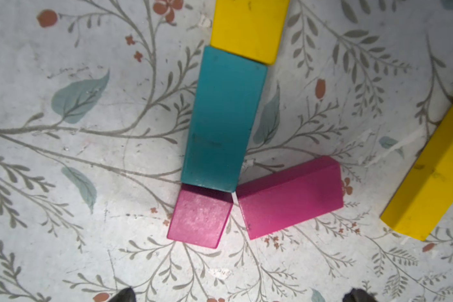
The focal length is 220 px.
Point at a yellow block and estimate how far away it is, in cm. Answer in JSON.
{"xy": [250, 21], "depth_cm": 9.0}
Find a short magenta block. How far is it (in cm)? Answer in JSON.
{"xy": [200, 218], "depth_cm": 11.7}
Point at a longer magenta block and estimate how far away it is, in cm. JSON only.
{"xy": [290, 196], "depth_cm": 12.3}
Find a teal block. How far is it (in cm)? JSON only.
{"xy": [223, 121], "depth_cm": 10.1}
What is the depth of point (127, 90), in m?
0.104
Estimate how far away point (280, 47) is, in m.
0.108
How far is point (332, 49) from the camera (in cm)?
11.2
